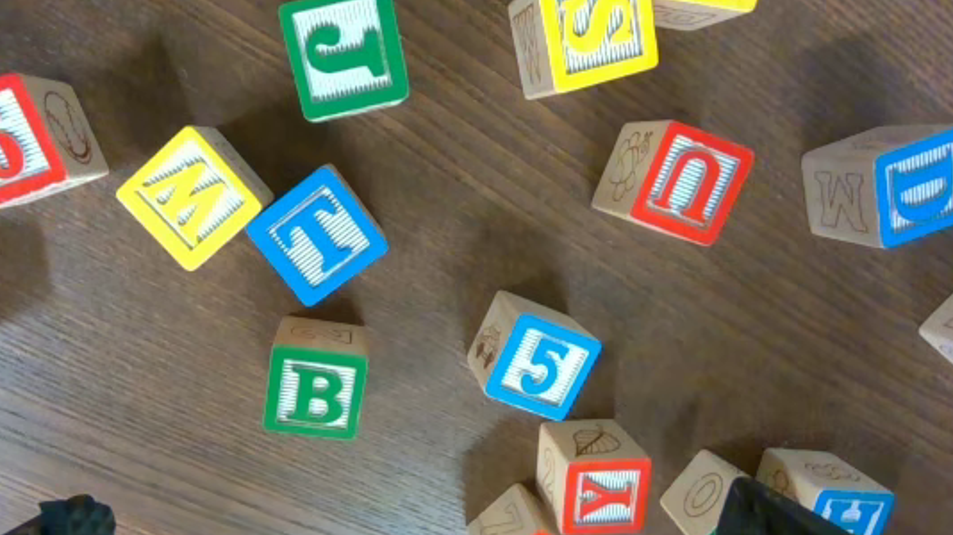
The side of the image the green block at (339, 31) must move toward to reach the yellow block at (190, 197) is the left.
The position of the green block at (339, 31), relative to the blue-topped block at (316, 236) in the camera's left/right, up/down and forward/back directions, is 0.008 metres to the right, 0.052 metres up and 0.016 metres back.
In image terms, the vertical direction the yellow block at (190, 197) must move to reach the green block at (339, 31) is up.
